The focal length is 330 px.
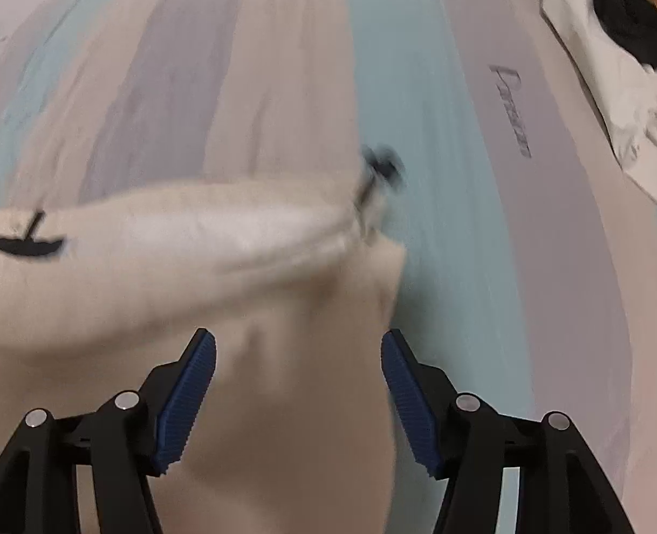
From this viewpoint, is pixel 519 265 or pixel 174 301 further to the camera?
pixel 519 265

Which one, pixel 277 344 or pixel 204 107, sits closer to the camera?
pixel 277 344

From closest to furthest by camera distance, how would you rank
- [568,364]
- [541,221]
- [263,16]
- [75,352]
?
[75,352], [568,364], [541,221], [263,16]

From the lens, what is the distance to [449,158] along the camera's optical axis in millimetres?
283

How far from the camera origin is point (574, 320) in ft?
0.782

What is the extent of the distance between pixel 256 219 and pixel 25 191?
32.2 cm

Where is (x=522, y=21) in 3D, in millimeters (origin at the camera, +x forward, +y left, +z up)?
(346, -318, 376)

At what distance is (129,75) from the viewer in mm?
304

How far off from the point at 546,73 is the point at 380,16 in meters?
0.245

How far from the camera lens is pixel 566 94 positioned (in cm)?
32.5

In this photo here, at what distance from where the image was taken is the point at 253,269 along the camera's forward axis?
18.4cm

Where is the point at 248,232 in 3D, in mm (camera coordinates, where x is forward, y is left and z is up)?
(184, 45, 19)

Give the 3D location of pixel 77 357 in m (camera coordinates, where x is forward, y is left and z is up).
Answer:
(0.162, 0.158, -0.060)

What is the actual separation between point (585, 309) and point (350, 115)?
0.953 ft

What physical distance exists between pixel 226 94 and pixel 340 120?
121 mm

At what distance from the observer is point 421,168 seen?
0.277m

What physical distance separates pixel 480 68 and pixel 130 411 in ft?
1.461

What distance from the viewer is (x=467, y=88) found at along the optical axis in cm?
31.2

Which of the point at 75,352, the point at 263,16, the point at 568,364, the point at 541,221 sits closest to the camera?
the point at 75,352

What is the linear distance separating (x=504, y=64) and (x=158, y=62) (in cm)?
43.7

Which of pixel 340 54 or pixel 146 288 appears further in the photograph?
pixel 340 54

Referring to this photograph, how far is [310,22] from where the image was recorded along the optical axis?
32.3 centimetres

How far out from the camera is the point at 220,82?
0.983 ft
